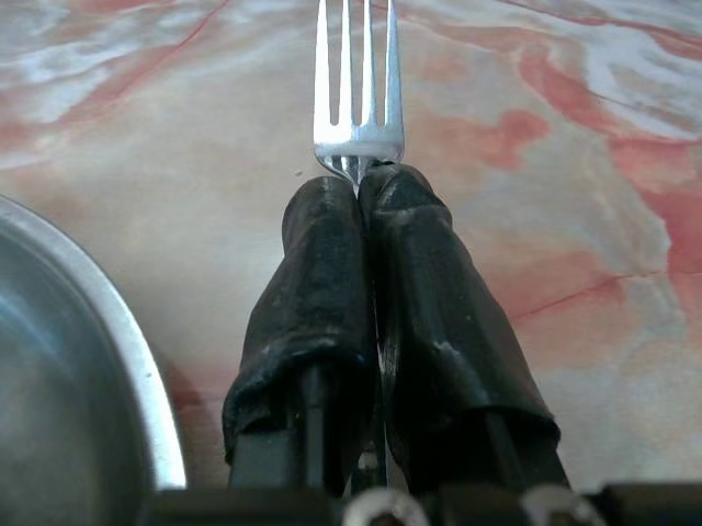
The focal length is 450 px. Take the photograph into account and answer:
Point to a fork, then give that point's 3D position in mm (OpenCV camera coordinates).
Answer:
[360,143], at (4, -33, 127)

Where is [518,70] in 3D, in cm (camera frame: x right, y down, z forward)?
(8.0, -8.6, 20.3)

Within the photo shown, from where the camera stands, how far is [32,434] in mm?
98

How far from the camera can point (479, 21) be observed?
229 millimetres

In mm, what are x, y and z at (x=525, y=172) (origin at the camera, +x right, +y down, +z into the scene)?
(66, -31, 161)

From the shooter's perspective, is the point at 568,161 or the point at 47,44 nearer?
the point at 568,161

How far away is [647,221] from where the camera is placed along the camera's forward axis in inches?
5.87

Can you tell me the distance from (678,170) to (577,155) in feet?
0.126

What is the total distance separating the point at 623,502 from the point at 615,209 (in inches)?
5.04

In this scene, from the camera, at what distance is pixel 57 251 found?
0.314 feet

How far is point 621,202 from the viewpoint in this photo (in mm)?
154

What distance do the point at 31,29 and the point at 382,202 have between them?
0.211 meters

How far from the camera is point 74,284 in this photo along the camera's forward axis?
0.302ft

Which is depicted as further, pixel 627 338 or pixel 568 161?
pixel 568 161

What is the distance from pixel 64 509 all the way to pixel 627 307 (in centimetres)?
15.1

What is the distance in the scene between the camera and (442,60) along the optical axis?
0.668 feet

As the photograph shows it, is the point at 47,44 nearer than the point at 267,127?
No

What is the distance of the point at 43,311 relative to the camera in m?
0.099
